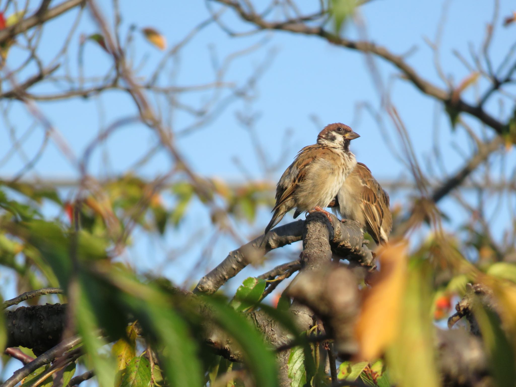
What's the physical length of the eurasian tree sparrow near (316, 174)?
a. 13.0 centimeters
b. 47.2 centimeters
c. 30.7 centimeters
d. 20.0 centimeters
a. 13.0 centimeters
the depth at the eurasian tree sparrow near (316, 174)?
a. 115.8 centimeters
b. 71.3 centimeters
b. 71.3 centimeters
